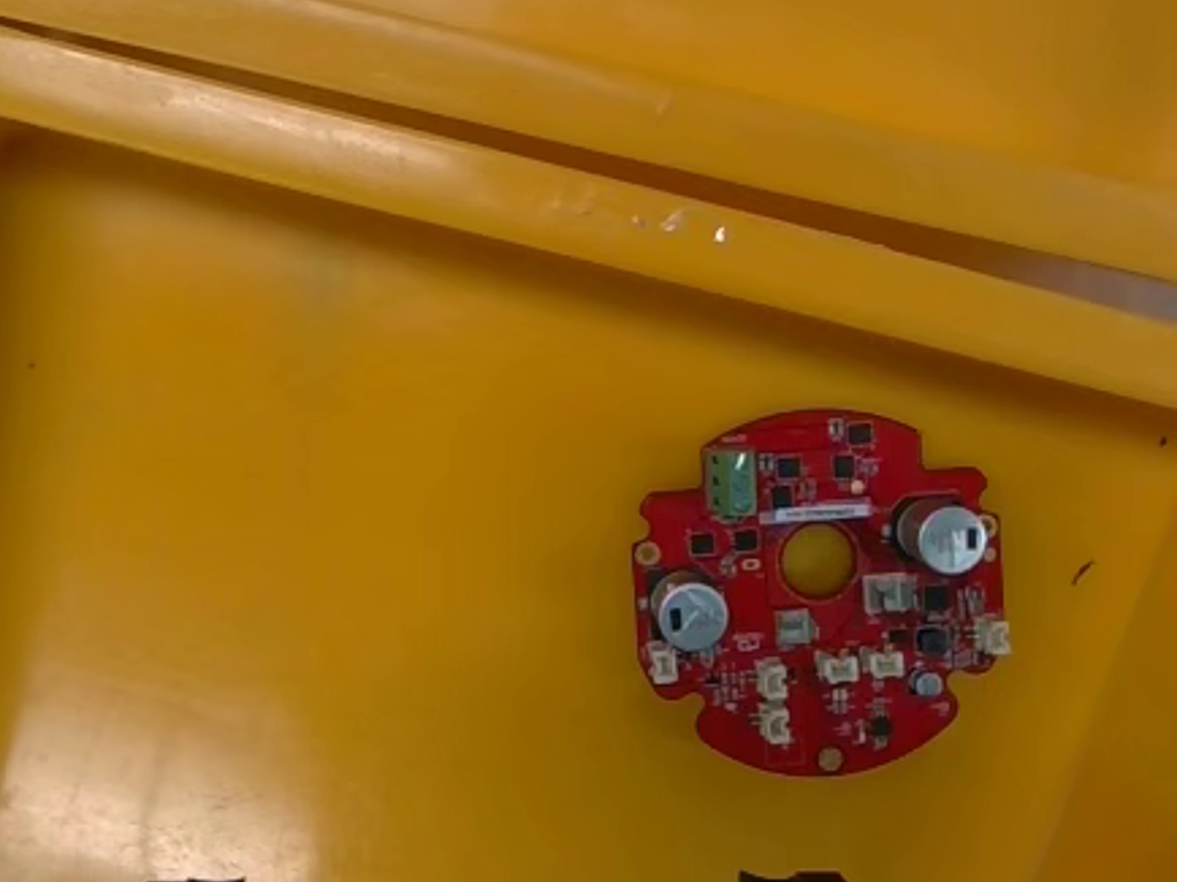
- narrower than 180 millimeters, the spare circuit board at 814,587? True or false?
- True
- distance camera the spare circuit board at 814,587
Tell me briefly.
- The depth is 266 millimeters.
